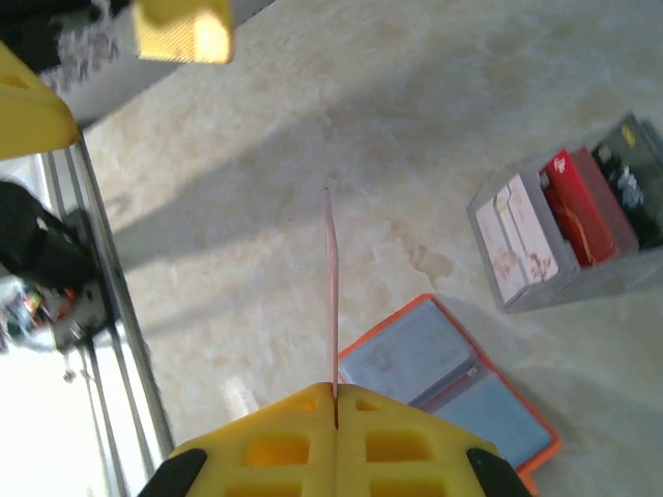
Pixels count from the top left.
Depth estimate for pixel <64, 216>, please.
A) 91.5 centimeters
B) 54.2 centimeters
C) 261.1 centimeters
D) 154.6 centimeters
B) 54.2 centimeters
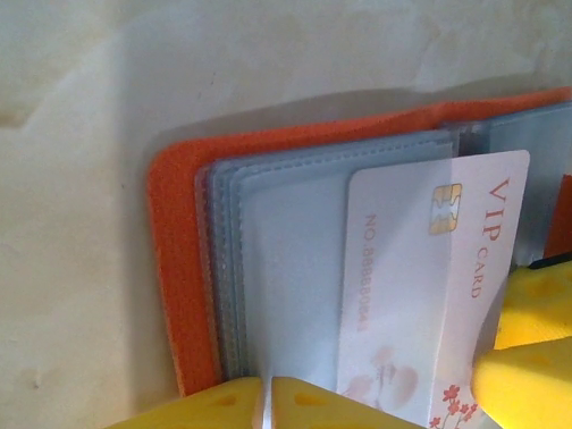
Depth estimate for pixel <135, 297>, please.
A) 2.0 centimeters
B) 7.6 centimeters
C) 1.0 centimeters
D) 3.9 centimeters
B) 7.6 centimeters
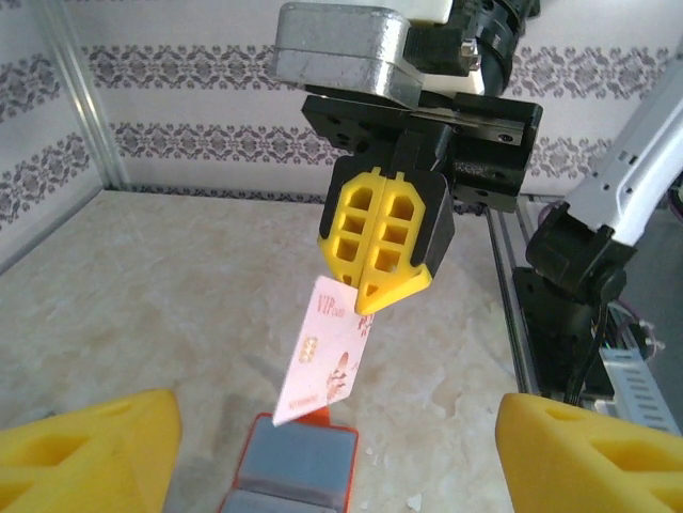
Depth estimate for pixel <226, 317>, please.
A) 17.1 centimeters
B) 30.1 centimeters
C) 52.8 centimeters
C) 52.8 centimeters
